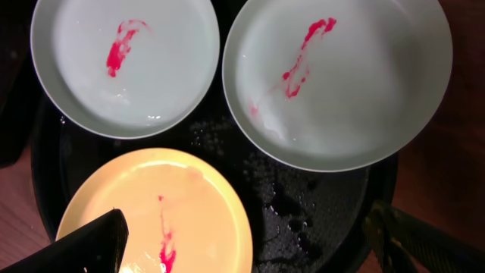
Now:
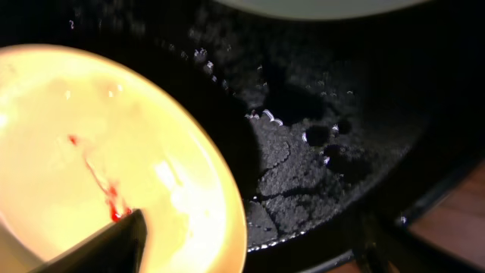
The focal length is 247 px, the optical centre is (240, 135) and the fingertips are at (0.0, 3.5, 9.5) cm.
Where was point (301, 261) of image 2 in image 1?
out of view
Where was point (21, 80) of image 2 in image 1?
[151, 160]
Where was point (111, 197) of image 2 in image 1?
[166, 240]
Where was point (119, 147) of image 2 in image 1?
[185, 208]
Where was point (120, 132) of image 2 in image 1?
[189, 200]
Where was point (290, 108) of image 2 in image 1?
[283, 207]
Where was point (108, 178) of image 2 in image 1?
[170, 226]
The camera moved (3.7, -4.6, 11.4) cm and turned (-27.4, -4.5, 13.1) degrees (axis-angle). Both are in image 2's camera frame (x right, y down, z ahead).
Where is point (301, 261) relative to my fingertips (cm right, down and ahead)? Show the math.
In image 1: out of view, so can't triangulate
Depth by eye: about 15.4 cm
Right of the camera = (x - centre x) * depth / focal length = (301 - 240) * 15.4 / 247 = 3.8 cm
Down from the camera = (y - centre y) * depth / focal length = (261 - 135) * 15.4 / 247 = 7.9 cm
From the fingertips = (right, down, depth) - fingertips = (3.8, 7.9, 15.4) - (0.0, 3.5, 9.5) = (3.8, 4.4, 5.9) cm
Between the fingers? no
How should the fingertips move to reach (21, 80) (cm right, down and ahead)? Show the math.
In image 1: (151, 160)
Lens distortion: small
With the camera's turn undone = (151, 160) rotated by (27.4, 4.5, -13.1) degrees = (163, 58)
Parallax in x = 163 - 21 = 142 px
Pixels from centre = 163 - 240 = -77 px
Depth = (focal length * move right - pixels from centre * move ahead) / parallax = (247 * 3.7 - (-77) * 11.4) / 142 = (913.9 - (-877.8)) / 142 = 1791.7 / 142 = 12.6 cm
Right of the camera: about -11.3 cm
Down from the camera: about -2.9 cm
From the fingertips = (right, down, depth) - fingertips = (-11.3, -2.9, 12.6) - (0.0, 3.5, 9.5) = (-11.3, -6.4, 3.1) cm
Between the fingers? no
